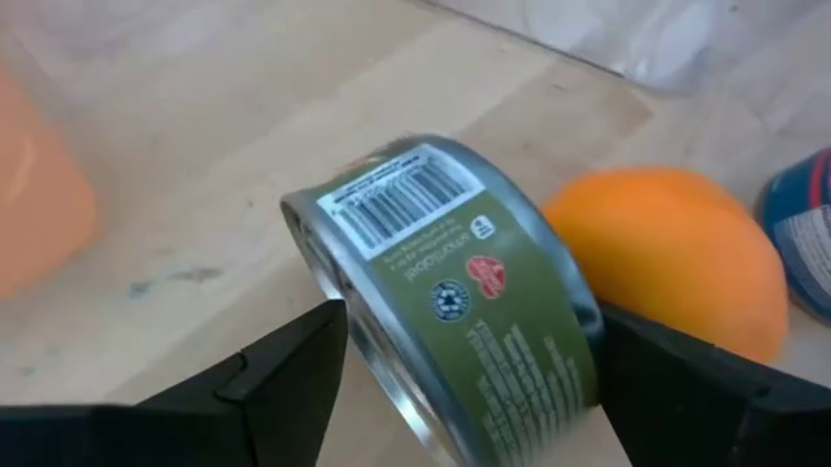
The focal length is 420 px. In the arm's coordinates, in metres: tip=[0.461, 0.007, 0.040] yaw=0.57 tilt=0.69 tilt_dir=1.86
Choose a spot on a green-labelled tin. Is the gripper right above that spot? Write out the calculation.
Green-labelled tin: at (442, 292)
Where the gripper would land: (457, 311)
Offset right in the picture ≈ -0.014 m
Offset up in the picture ≈ -0.002 m
Picture right, in the arm's axes = (cos(yaw), sin(yaw)) = (cos(0.57), sin(0.57)) = (0.842, 0.540)
Picture up, in the arm's axes = (-sin(yaw), cos(yaw)) = (-0.540, 0.842)
Move = offset right · picture right + offset up · picture up = -0.014 · (0.842, 0.540) + (-0.002) · (-0.540, 0.842) = (-0.011, -0.009) m
New position = tip + move = (0.461, 0.007) + (-0.011, -0.009) = (0.450, -0.002) m
Length of the move = √((-0.011)² + (-0.009)²) = 0.014 m
Lined up (within 0.02 m)? 0.014 < 0.02, so yes
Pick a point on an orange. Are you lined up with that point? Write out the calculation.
Orange: at (675, 260)
Where the gripper would land: (457, 311)
Offset right in the picture ≈ 0.052 m
Offset up in the picture ≈ 0.012 m
Picture right, in the arm's axes = (cos(yaw), sin(yaw)) = (cos(0.57), sin(0.57)) = (0.842, 0.540)
Picture up, in the arm's axes = (-sin(yaw), cos(yaw)) = (-0.540, 0.842)
Move = offset right · picture right + offset up · picture up = 0.052 · (0.842, 0.540) + 0.012 · (-0.540, 0.842) = (0.037, 0.038) m
New position = tip + move = (0.461, 0.007) + (0.037, 0.038) = (0.498, 0.045) m
Length of the move = √(0.037² + 0.038²) = 0.053 m
Lined up (within 0.02 m)? 0.053 ≥ 0.02, so no
